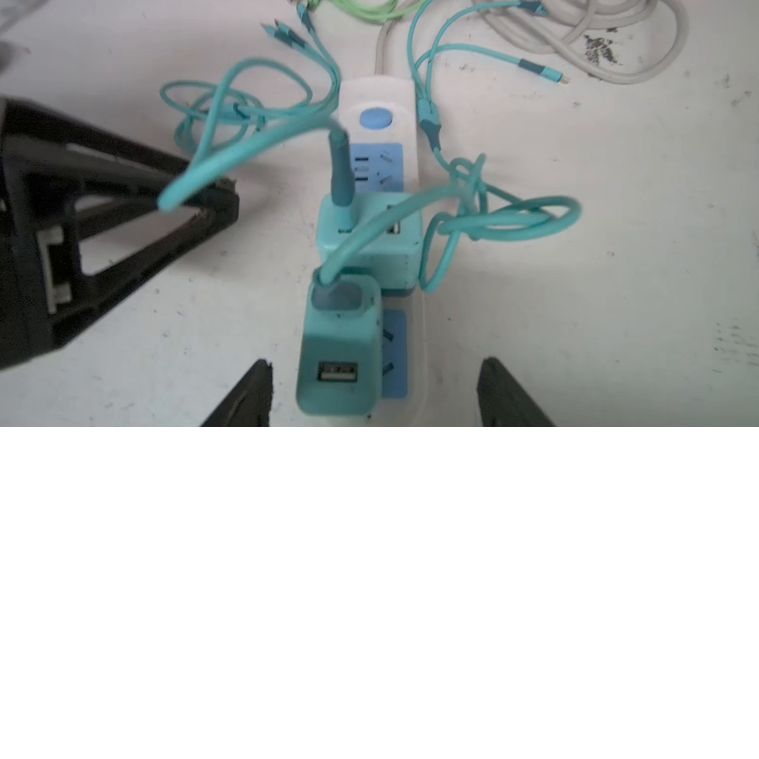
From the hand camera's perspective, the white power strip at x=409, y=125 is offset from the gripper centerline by three centimetres up.
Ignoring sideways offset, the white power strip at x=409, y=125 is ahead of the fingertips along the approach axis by thirteen centimetres.
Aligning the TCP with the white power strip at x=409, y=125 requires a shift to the right.
